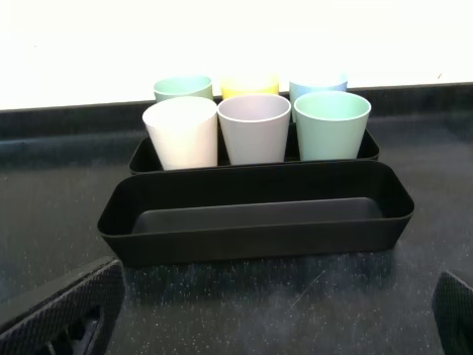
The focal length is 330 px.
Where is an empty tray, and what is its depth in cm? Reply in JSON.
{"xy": [254, 216], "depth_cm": 33.3}
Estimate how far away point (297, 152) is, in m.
0.40
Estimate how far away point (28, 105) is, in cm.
50.9
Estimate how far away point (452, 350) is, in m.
0.09
